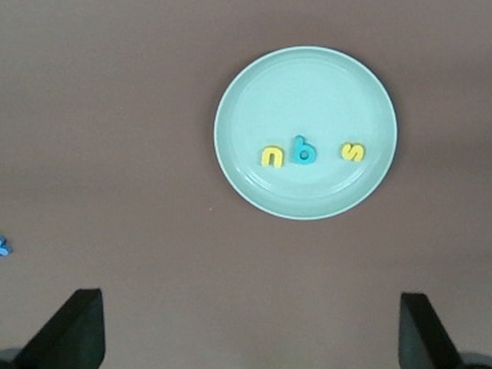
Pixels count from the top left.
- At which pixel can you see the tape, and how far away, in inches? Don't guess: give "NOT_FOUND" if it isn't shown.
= NOT_FOUND
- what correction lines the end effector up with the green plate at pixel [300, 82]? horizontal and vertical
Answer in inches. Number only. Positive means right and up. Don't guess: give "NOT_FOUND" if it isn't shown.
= [1.0, 2.1]
